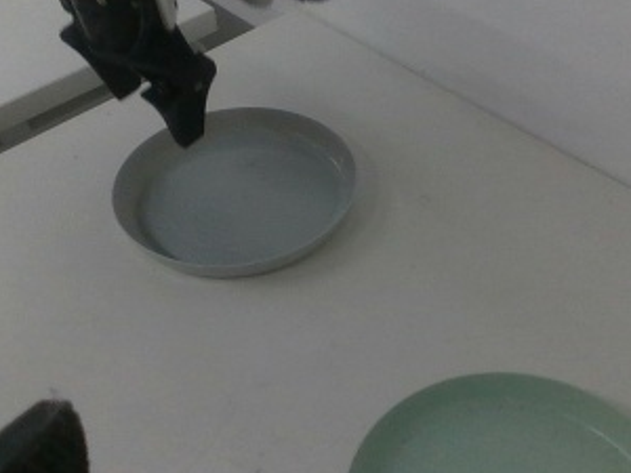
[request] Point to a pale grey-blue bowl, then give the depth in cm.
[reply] x=238, y=188, 71.7 cm
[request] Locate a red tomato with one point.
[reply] I can't tell, because I don't see any red tomato.
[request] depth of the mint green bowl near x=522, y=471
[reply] It's 53.7 cm away.
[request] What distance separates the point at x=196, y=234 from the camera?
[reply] Roughly 68.6 cm.
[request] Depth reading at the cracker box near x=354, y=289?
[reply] No cracker box in view, so I can't say.
